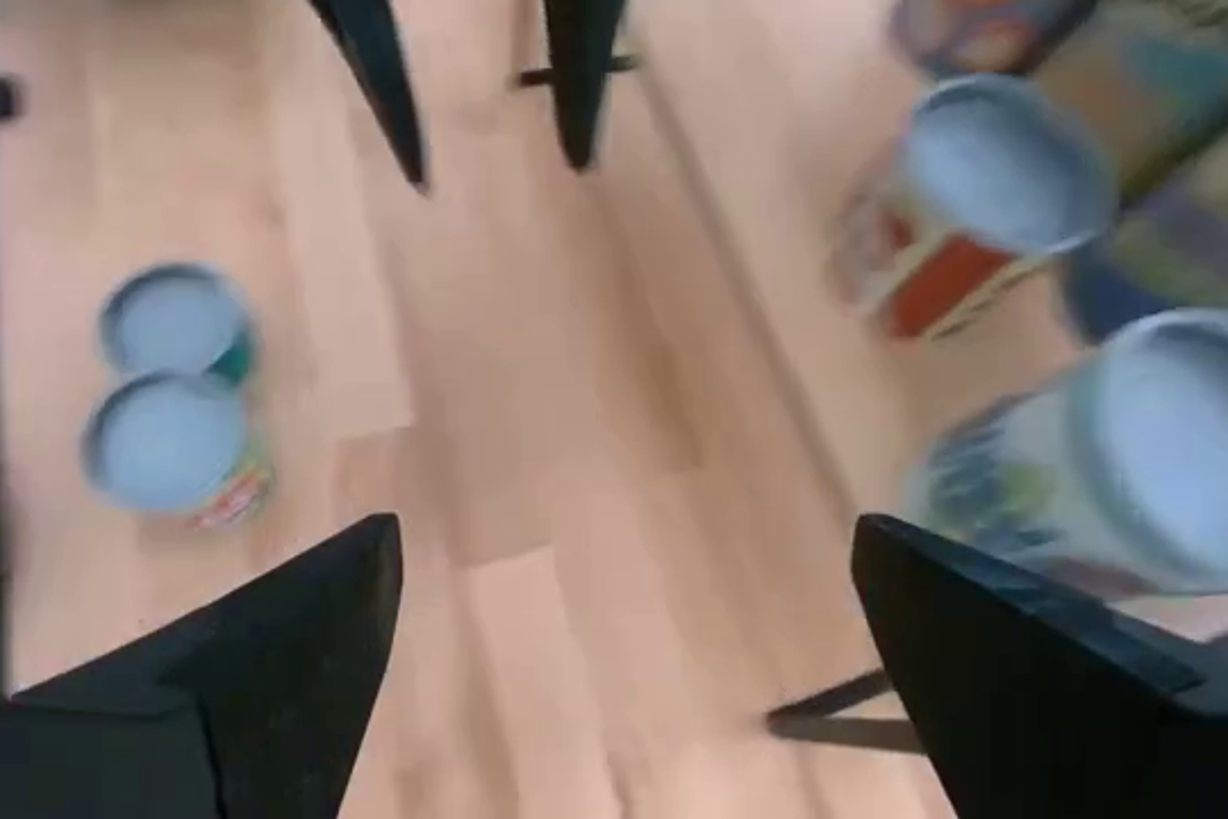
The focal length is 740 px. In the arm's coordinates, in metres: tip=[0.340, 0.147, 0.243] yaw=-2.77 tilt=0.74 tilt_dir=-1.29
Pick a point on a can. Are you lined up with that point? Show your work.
Can: at (173, 456)
Spot straight below the gripper: (541, 656)
Offset right in the image ≈ -0.160 m
Offset up in the image ≈ 0.074 m
Image right, in the arm's axes = (cos(yaw), sin(yaw)) = (cos(-2.77), sin(-2.77)) = (-0.932, -0.363)
Image up, in the arm's axes = (-sin(yaw), cos(yaw)) = (0.363, -0.932)
Move = offset right · image right + offset up · image up = -0.160 · (-0.932, -0.363) + 0.074 · (0.363, -0.932) = (0.176, -0.011) m
Target = tip + move = (0.340, 0.147) + (0.176, -0.011) = (0.516, 0.136) m
Distance to move = √(0.176² + (-0.011)²) = 0.176 m
Lined up (within 0.02 m)? 0.176 ≥ 0.02, so no
